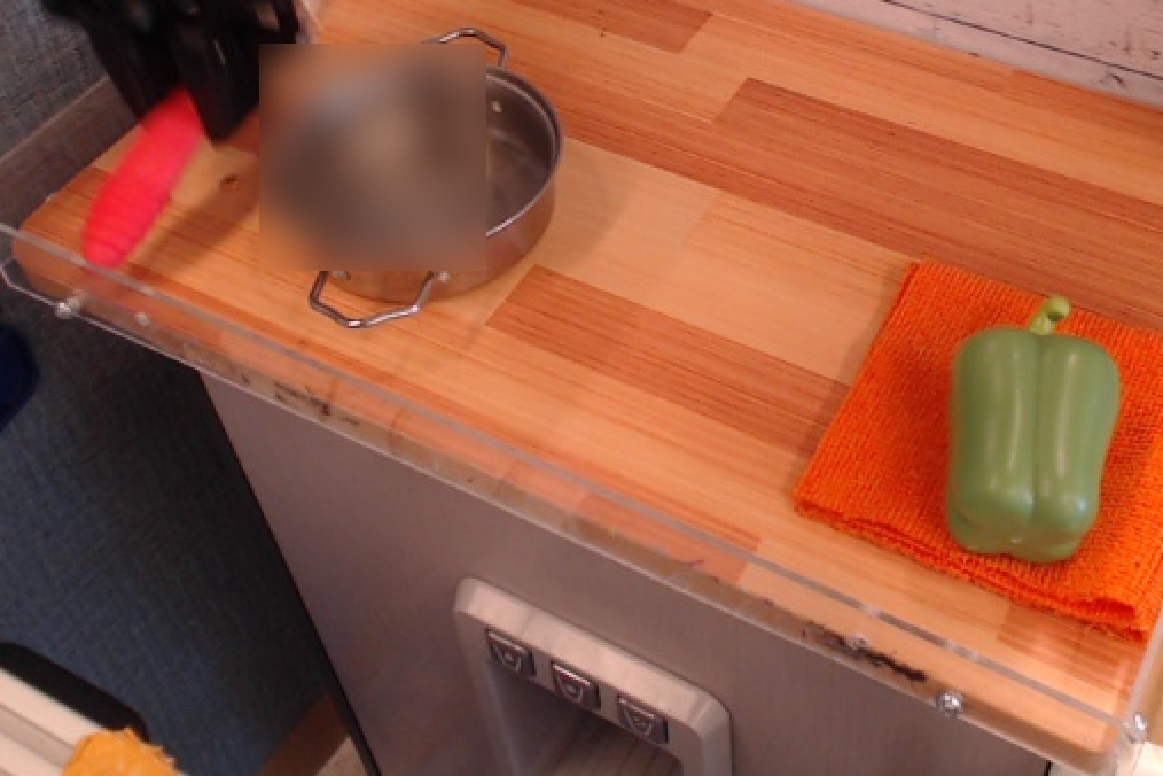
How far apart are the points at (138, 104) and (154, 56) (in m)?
0.017
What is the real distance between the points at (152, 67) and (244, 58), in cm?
3.9
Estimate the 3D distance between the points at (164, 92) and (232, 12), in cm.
5.4
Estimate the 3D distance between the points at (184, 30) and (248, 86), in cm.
4.2
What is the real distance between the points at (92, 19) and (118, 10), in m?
0.009
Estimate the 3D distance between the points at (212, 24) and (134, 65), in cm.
4.3
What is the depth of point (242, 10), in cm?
45.6
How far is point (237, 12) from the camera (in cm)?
45.4
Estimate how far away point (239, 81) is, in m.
0.477
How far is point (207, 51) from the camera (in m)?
0.446
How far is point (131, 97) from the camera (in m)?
0.475
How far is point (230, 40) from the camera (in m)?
0.453
